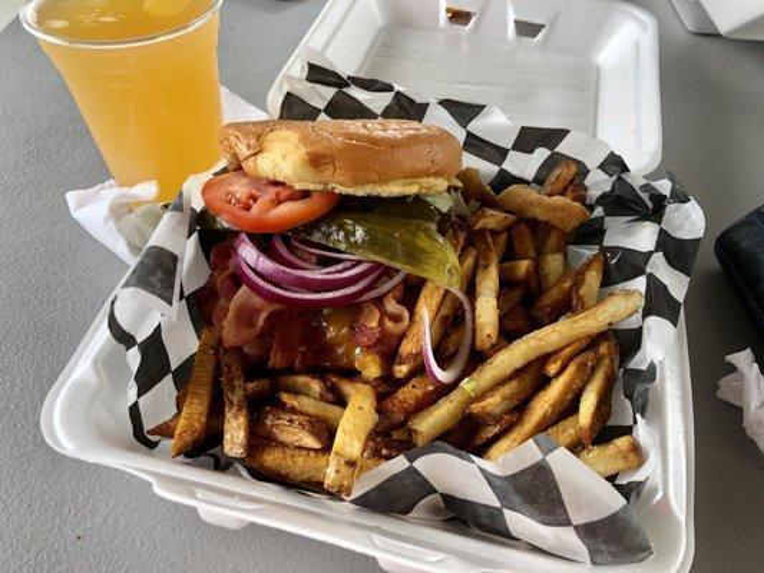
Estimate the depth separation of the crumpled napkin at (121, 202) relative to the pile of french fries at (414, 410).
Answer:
approx. 10.0 centimeters
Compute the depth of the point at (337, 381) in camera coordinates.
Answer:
approx. 43.9 centimeters
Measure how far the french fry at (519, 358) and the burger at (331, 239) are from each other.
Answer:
approx. 9.6 centimeters
